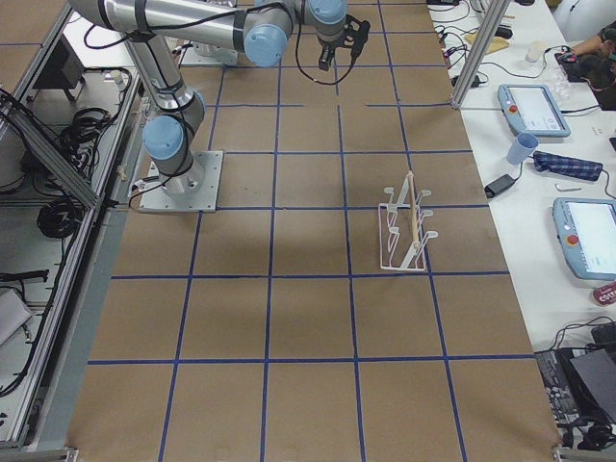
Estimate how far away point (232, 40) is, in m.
0.697
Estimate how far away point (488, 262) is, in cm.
107.8
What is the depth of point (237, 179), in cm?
124.1
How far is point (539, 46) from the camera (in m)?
1.617
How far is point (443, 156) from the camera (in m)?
1.282
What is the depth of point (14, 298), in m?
1.658
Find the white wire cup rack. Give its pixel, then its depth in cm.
(402, 239), 111.7 cm
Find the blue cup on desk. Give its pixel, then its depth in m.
(523, 146), 1.297 m
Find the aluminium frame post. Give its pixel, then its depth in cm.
(489, 29), 113.0 cm
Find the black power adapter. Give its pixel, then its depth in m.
(500, 185), 1.288 m
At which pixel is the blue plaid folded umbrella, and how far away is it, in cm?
(543, 161), 133.0 cm
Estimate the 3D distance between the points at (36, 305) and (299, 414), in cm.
151.1
